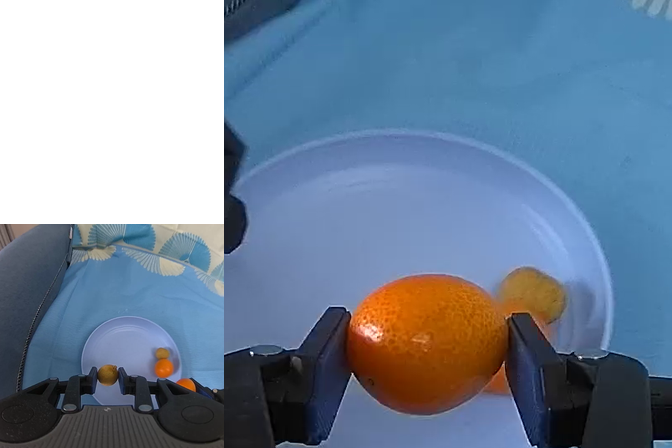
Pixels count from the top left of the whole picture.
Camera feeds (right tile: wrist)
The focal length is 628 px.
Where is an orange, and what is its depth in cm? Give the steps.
Pixel: (429, 344)
Edges: (427, 275), (427, 415)
Apparent size = 415 − 275 = 140 px
True size ≈ 2.9 cm
Distance from the camera = focal length × true size / apparent size = 628 × 2.9 / 140 = 13.0 cm
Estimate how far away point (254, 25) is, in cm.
47.2
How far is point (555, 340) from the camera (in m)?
0.255
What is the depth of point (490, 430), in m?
0.229
